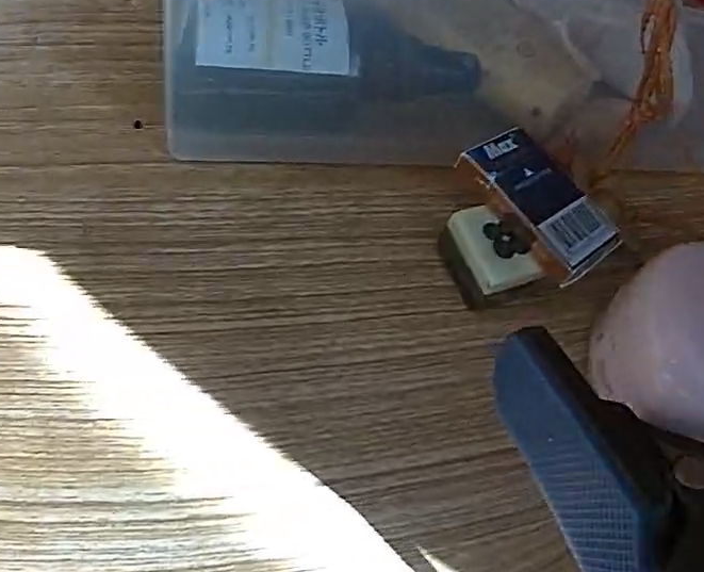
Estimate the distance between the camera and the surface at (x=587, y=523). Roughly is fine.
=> approx. 85 mm
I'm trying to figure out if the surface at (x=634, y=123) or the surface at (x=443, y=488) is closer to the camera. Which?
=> the surface at (x=443, y=488)
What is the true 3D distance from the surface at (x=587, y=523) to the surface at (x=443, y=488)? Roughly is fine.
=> approx. 72 mm
